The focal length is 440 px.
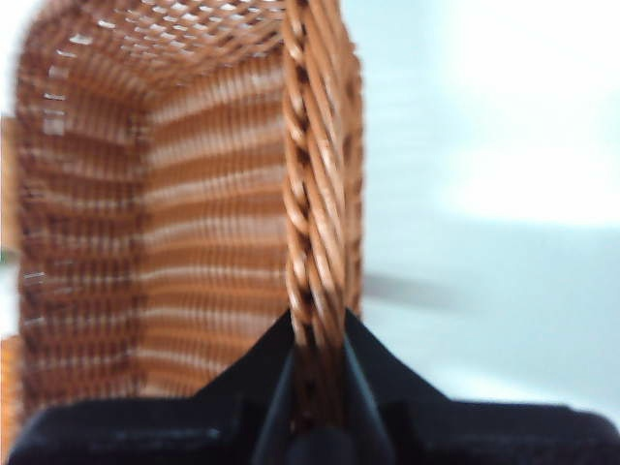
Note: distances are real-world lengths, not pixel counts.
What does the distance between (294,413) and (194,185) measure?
15.4 cm

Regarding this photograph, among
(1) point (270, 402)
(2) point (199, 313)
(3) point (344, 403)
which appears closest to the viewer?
(1) point (270, 402)

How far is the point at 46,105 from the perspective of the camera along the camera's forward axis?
0.738 feet

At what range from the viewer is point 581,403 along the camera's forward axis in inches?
7.03

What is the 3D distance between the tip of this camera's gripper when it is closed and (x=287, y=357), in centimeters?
2.8

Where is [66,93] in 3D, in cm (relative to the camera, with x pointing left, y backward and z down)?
(13.2, -23.1, -7.3)

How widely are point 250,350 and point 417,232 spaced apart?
0.13 m

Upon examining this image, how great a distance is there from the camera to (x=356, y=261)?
14.0cm

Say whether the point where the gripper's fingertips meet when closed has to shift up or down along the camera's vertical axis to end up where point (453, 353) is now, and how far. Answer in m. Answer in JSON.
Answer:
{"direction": "down", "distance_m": 0.026}

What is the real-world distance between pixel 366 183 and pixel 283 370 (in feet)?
0.49

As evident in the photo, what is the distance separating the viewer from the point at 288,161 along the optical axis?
0.374ft

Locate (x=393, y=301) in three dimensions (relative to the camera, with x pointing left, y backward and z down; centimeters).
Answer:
(-3.8, -21.5, 3.5)

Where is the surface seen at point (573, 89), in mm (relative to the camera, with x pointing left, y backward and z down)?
(-109, -187, -61)

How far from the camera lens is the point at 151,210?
25.1cm

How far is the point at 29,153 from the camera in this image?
21.9cm

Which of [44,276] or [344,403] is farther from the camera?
[44,276]

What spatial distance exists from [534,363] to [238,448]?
6.42 inches

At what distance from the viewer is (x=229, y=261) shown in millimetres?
216

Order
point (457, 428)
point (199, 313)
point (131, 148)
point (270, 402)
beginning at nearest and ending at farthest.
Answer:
point (457, 428)
point (270, 402)
point (199, 313)
point (131, 148)

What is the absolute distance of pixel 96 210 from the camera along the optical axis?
0.786 ft

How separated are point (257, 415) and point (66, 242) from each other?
0.20 metres

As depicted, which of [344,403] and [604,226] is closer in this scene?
[344,403]

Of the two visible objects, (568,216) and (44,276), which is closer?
(568,216)

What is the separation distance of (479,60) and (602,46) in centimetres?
5.0

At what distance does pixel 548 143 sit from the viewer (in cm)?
18.9

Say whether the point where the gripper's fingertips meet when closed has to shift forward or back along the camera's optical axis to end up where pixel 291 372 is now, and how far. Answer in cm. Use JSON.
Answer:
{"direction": "back", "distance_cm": 1.9}

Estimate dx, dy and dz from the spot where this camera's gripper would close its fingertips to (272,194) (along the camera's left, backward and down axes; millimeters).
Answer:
(22, -79, -47)
